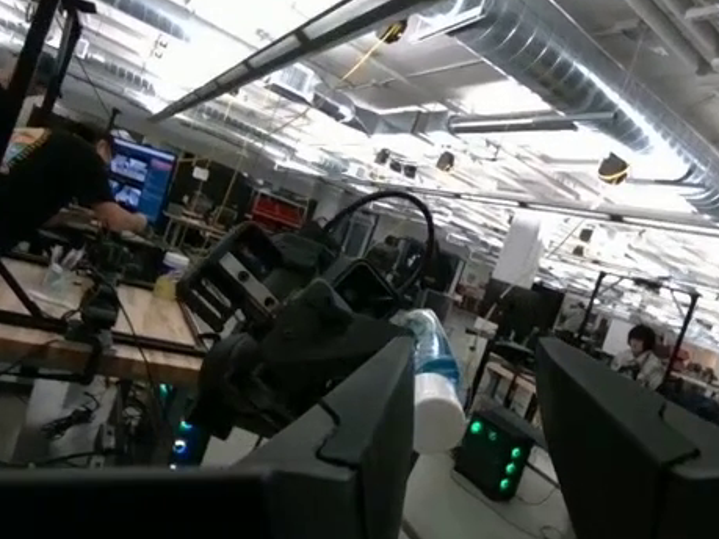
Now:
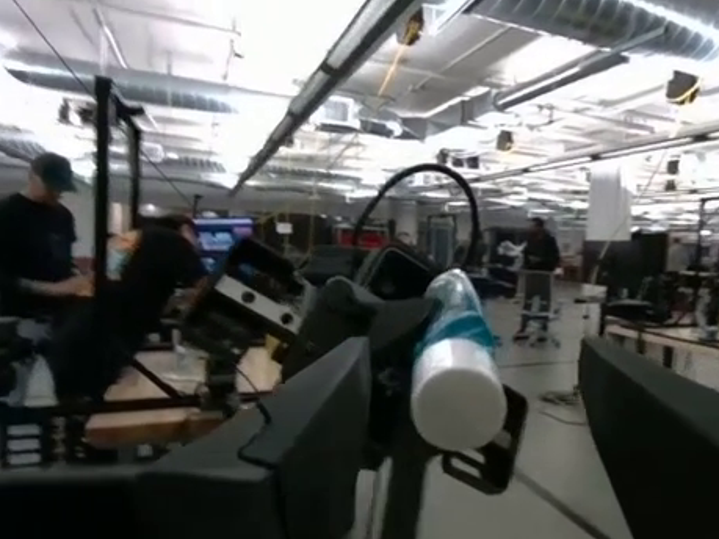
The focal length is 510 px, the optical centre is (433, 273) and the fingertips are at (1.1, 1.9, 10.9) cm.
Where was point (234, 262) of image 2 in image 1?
[237, 243]
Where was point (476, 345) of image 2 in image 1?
[448, 381]
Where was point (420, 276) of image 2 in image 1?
[379, 293]
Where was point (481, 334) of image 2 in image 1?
[453, 374]
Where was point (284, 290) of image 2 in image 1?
[265, 274]
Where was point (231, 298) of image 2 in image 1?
[229, 273]
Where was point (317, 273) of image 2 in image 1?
[291, 261]
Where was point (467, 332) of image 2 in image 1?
[444, 371]
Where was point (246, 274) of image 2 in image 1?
[246, 257]
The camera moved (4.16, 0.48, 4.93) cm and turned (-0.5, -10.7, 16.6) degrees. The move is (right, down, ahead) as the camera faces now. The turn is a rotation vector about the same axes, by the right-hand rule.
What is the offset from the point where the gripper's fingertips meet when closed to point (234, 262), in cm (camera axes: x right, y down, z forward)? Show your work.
Same point in image 1: (237, 243)
Lens distortion: small
Without the rotation = (237, 243) rotated by (0.5, 10.7, -16.6) degrees = (338, 281)
Parallax in x = 338 - 234 = 104 px
Pixels from centre = 338 - 433 = -95 px
Depth = (focal length * move right - pixels from centre * move ahead) / parallax = (510 * 4.16 - (-95) * 4.93) / 104 = (2121.6 - (-468.35)) / 104 = 2589.95 / 104 = 24.9 cm
Right of the camera = (x - centre x) * depth / focal length = (234 - 433) * 24.9 / 510 = -9.7 cm
Down from the camera = (y - centre y) * depth / focal length = (262 - 273) * 24.9 / 510 = -0.5 cm
From the fingertips = (right, down, depth) - fingertips = (-9.7, -0.5, 24.9) - (1.1, 1.9, 10.9) = (-10.8, -2.4, 14.0) cm
Is that point where the fingertips would close? no
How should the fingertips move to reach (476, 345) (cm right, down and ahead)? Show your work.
Same point in image 1: (448, 381)
Lens distortion: small
Without the rotation = (448, 381) rotated by (0.5, 10.7, -16.6) degrees = (574, 356)
Parallax in x = 574 - 476 = 98 px
Pixels from centre = 574 - 433 = 141 px
Depth = (focal length * move right - pixels from centre * move ahead) / parallax = (510 * 4.16 - 141 * 4.93) / 98 = (2121.6 - 695.13) / 98 = 1426.47 / 98 = 14.6 cm
Right of the camera = (x - centre x) * depth / focal length = (476 - 433) * 14.6 / 510 = 1.2 cm
Down from the camera = (y - centre y) * depth / focal length = (345 - 273) * 14.6 / 510 = 2.1 cm
From the fingertips = (right, down, depth) - fingertips = (1.2, 2.1, 14.6) - (1.1, 1.9, 10.9) = (0.1, 0.2, 3.7) cm
Is that point where the fingertips would close? no
